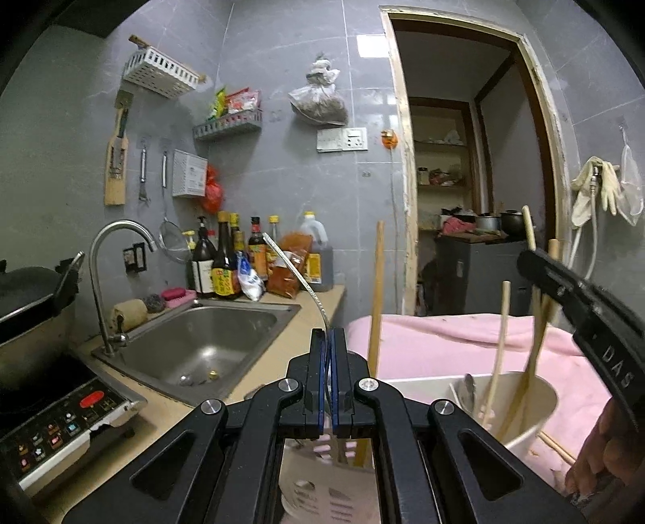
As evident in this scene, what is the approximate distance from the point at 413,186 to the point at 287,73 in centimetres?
66.1

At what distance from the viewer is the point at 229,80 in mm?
774

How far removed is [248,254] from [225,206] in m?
0.234

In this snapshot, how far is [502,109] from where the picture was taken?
3.623ft

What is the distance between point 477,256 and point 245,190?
43.56 inches

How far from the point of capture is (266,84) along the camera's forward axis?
757mm

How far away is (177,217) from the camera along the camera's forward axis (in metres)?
0.727

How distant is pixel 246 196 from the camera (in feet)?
2.829

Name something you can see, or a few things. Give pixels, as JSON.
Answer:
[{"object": "holder", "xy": [536, 407]}]

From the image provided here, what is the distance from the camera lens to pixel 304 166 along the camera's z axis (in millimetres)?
802

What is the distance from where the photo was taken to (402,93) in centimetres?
68.8

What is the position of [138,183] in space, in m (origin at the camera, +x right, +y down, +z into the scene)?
(-0.542, -0.258, 0.538)

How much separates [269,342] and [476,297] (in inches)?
43.98

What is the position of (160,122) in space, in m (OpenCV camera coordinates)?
(-0.536, -0.489, 0.567)

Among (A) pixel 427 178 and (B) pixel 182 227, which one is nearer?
(B) pixel 182 227

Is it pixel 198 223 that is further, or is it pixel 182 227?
pixel 198 223

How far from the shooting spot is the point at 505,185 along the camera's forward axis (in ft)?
4.391

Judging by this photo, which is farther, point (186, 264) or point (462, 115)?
point (462, 115)
